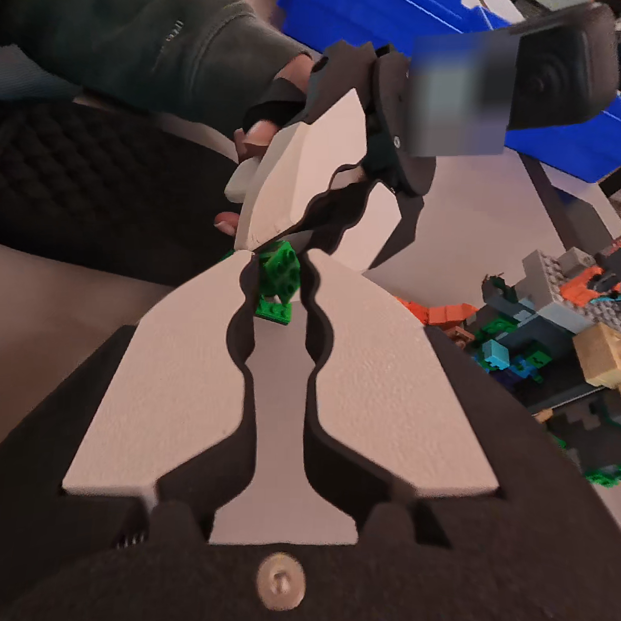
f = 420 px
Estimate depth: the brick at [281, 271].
Roughly 0.140 m
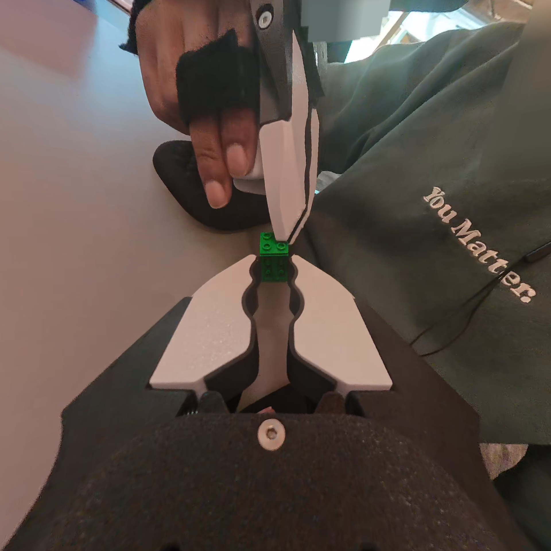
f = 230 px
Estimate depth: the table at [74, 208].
Roughly 0.173 m
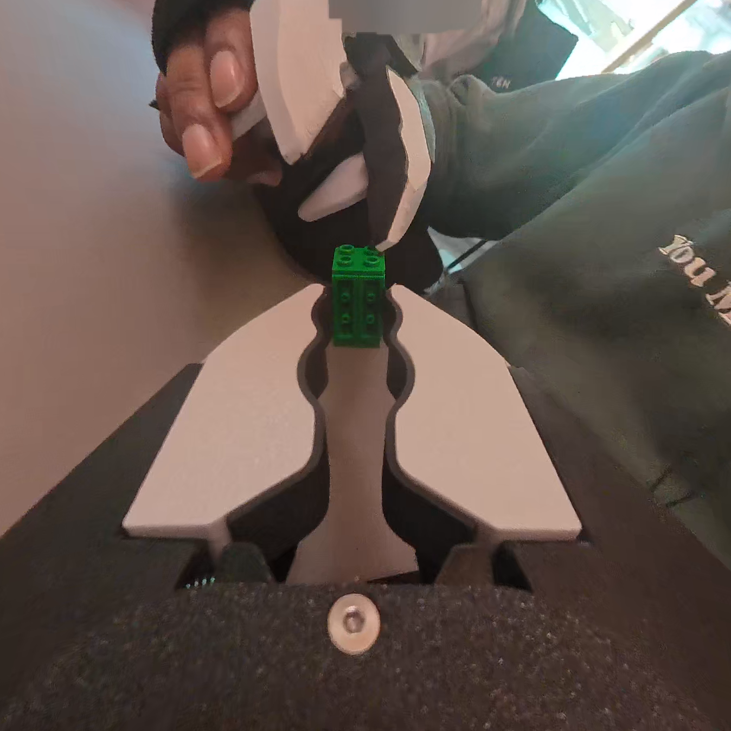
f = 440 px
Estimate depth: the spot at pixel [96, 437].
Roughly 0.145 m
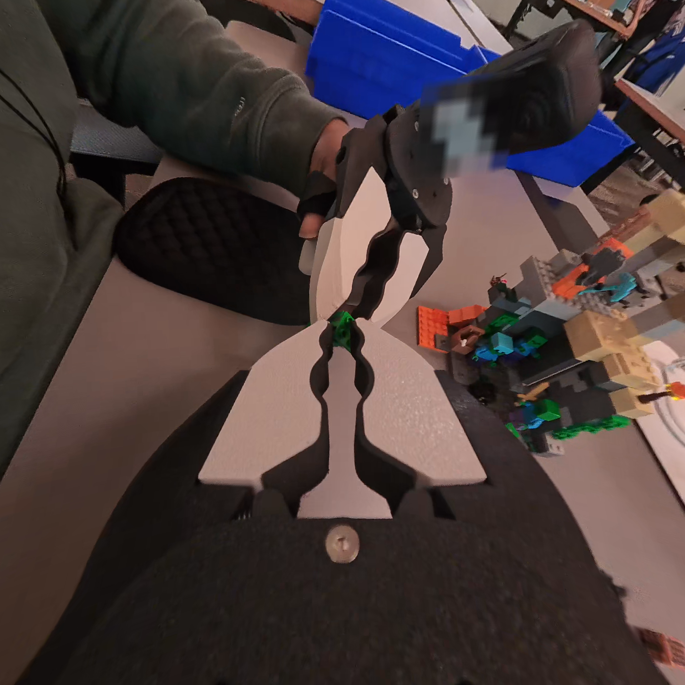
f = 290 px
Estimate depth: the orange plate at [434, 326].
Roughly 0.292 m
